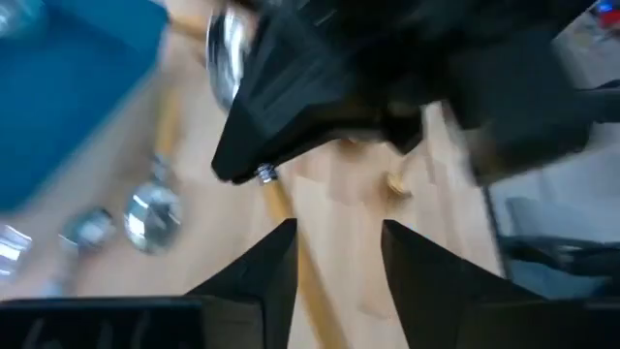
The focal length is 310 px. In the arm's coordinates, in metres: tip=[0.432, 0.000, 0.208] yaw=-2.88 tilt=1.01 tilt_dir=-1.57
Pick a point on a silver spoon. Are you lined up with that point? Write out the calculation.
Silver spoon: at (89, 231)
Where the gripper would land, going straight down: (232, 328)
Error right in the picture: about -0.130 m
Error up in the picture: about 0.064 m
Picture right, in the arm's axes = (cos(yaw), sin(yaw)) = (cos(-2.88), sin(-2.88)) = (-0.966, -0.259)
Picture up, in the arm's axes = (-sin(yaw), cos(yaw)) = (0.259, -0.966)
Move = error right * picture right + error up * picture up = -0.130 * (-0.966, -0.259) + 0.064 * (0.259, -0.966) = (0.142, -0.028) m
Goal = tip + move = (0.432, 0.000) + (0.142, -0.028) = (0.574, -0.028) m
Distance to move = sqrt(0.142^2 + (-0.028)^2) = 0.145 m
Lined up (within 0.02 m)? 0.145 >= 0.02, so no
